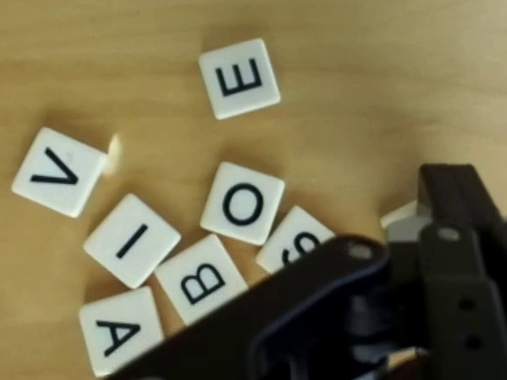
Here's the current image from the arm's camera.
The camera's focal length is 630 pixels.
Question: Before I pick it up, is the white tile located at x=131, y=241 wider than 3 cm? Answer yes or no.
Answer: no

